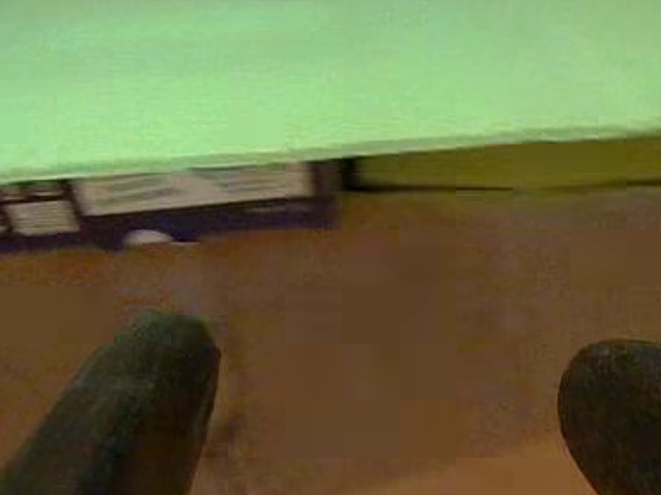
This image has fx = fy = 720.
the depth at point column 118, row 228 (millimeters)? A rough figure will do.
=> 272 mm.
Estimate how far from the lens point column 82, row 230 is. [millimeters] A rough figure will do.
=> 276 mm.
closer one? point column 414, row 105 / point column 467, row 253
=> Point column 414, row 105.
